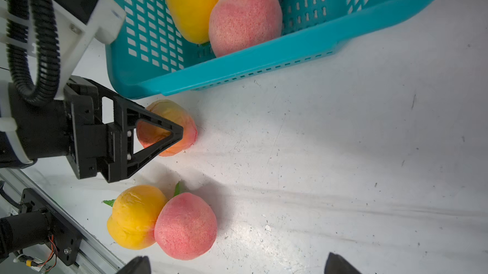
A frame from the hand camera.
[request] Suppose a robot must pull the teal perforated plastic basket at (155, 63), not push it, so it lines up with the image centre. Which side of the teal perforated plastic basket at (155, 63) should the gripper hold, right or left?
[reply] Right.
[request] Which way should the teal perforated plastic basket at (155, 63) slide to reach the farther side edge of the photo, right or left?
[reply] Right.
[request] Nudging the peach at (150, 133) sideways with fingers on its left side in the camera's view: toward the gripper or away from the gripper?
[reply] Toward the gripper.
